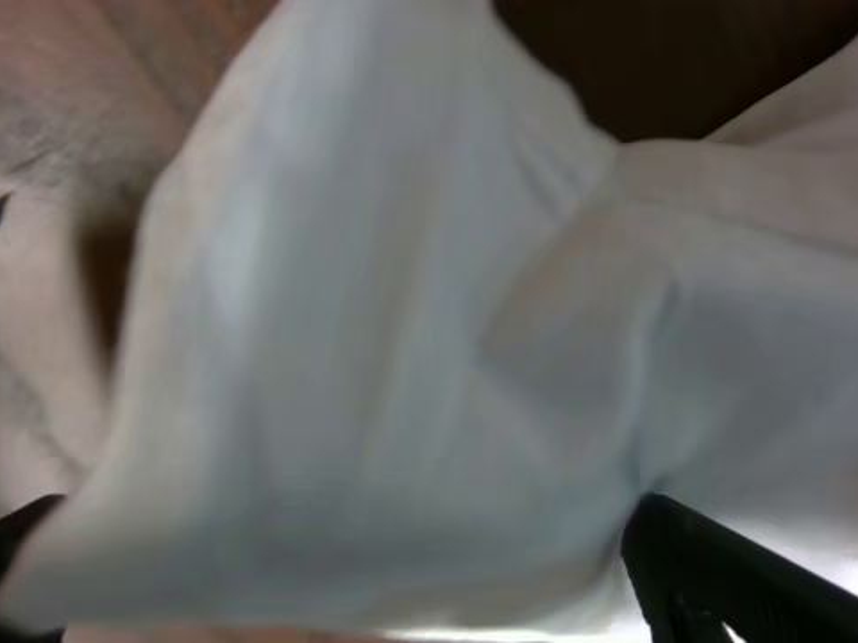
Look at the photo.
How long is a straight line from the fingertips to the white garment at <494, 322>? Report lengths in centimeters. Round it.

Roughly 4 cm.

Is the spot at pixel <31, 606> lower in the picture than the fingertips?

Yes.

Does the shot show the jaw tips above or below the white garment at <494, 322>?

Below.

